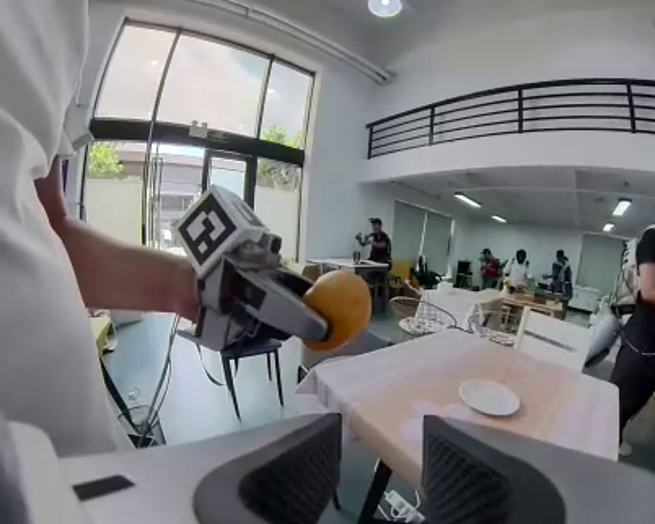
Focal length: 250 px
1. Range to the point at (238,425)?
1.34 metres
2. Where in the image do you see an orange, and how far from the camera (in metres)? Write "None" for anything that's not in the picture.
(341,308), 0.22 metres
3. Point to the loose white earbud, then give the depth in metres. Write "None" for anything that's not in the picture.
None
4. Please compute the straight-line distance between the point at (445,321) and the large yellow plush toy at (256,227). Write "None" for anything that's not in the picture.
None
